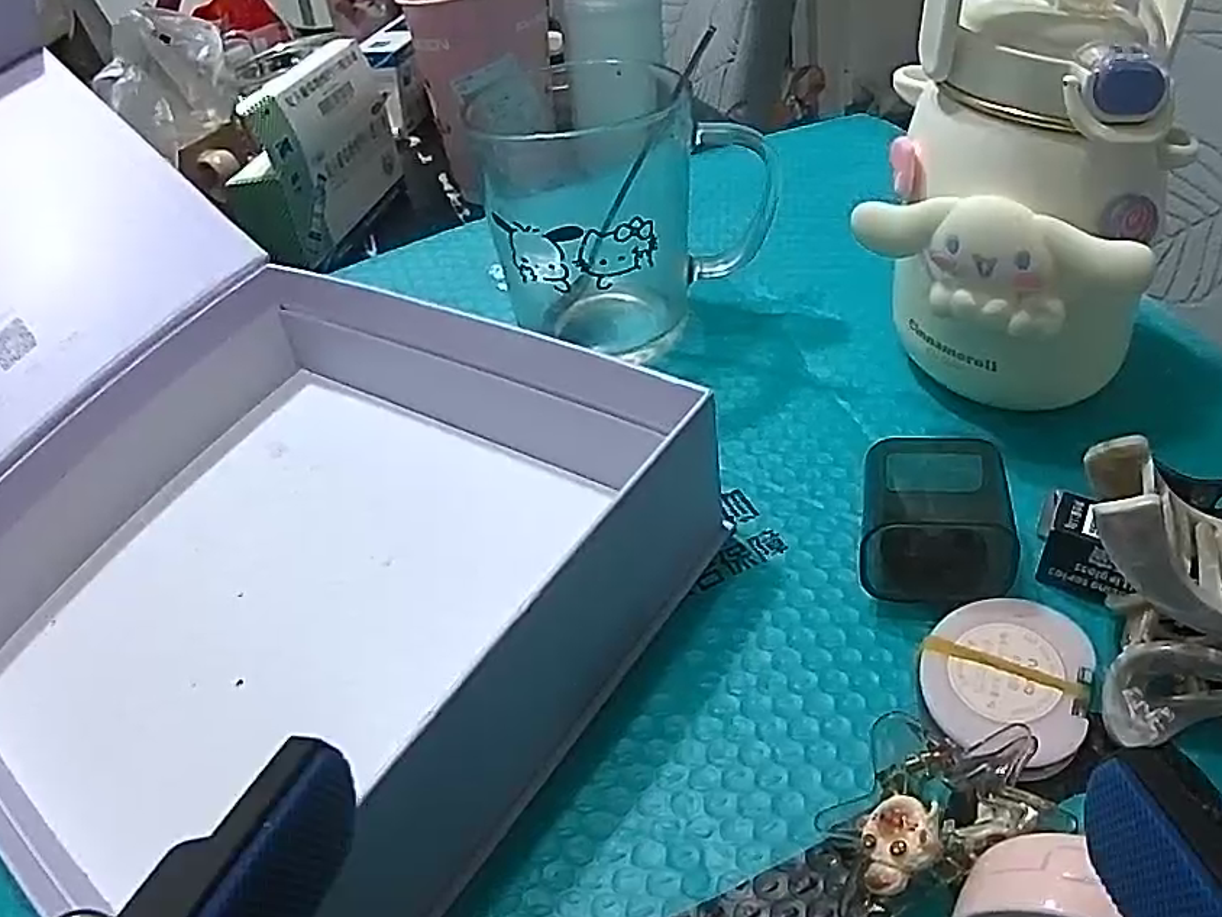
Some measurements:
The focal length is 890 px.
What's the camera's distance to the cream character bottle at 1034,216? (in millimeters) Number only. 251
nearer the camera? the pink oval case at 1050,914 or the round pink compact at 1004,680 pink oval case
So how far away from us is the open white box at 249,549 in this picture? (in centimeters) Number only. 29.4
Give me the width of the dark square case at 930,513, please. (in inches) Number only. 1.7
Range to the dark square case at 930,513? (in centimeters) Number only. 24.3
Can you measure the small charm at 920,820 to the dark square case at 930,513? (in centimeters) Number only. 9.1
